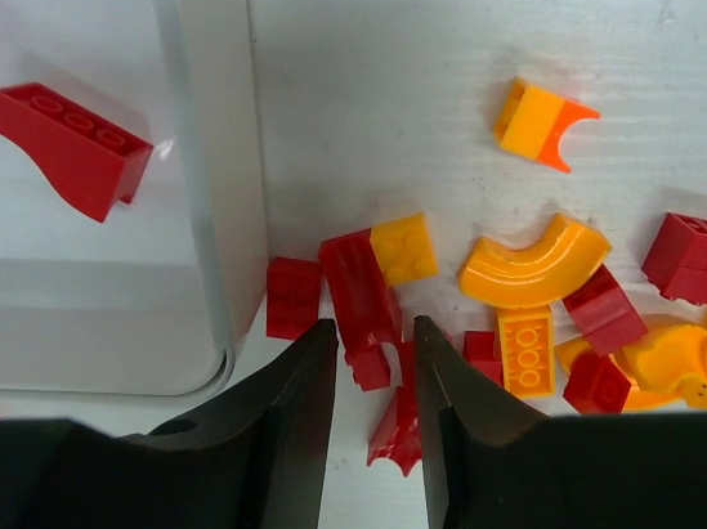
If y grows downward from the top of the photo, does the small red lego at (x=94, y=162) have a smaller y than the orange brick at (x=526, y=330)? Yes
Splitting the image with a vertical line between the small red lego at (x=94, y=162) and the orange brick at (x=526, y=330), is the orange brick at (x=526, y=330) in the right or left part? Right
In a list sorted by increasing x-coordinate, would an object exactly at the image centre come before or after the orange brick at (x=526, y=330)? Before
